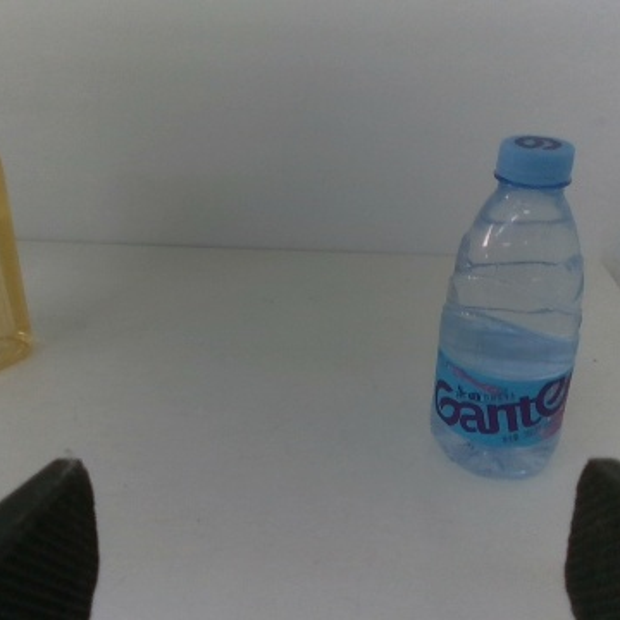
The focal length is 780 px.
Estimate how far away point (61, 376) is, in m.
0.462
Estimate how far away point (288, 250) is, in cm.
64.4
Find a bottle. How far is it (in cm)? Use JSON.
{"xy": [508, 329], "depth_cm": 35.2}
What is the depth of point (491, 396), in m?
0.362
